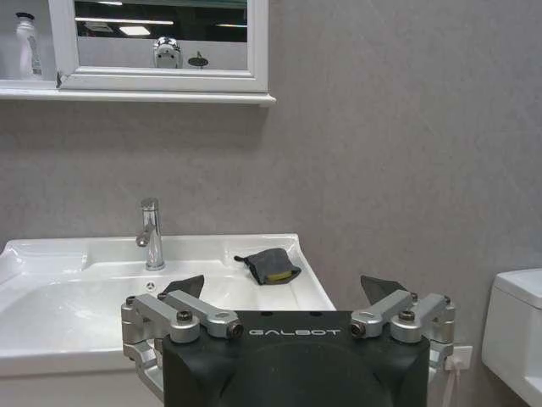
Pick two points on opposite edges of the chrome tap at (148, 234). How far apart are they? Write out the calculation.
Real size ≈ 19.2 cm
Edge pixels: (144, 199), (152, 270)
Apparent size = √((152 - 144)² + (270 - 199)²) = 71 px
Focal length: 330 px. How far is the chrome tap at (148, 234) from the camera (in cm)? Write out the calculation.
Distance = focal length · real size / apparent size = 330 · 19.2 / 71 = 89.2 cm
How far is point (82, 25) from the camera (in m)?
0.727
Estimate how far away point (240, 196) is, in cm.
93.9
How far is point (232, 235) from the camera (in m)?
0.956
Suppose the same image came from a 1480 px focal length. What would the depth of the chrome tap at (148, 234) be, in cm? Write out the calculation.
Distance = focal length · real size / apparent size = 1480 · 19.2 / 71 = 400.2 cm
